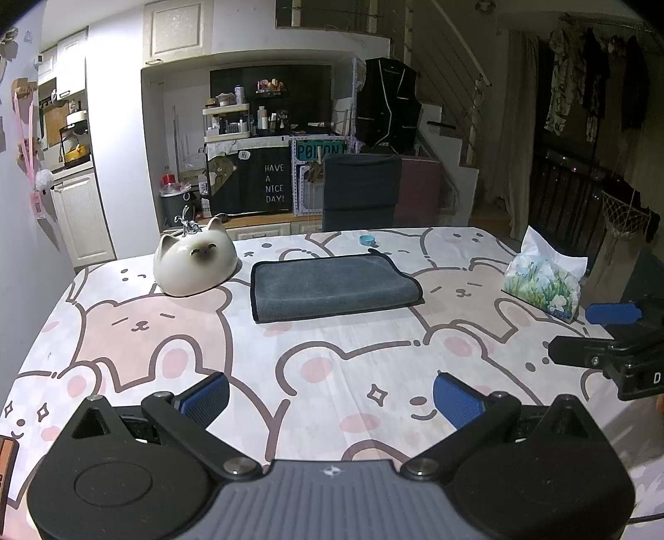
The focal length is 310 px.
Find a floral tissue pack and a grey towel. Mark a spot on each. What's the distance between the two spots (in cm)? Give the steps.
Floral tissue pack: pixel (545, 278), depth ≈ 52.2 cm
Grey towel: pixel (349, 283), depth ≈ 58.3 cm
Offset in the image plane ≈ 40.2 cm
Depth offset = 58.3 - 52.2 = 6.1 cm
Distance = √(offset in the image plane² + depth offset²) = √(40.2² + 6.1²) = 40.7 cm
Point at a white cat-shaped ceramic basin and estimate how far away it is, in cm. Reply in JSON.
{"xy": [192, 263], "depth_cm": 52.9}
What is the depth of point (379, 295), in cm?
53.6
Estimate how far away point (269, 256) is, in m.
0.683
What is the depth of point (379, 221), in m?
1.492
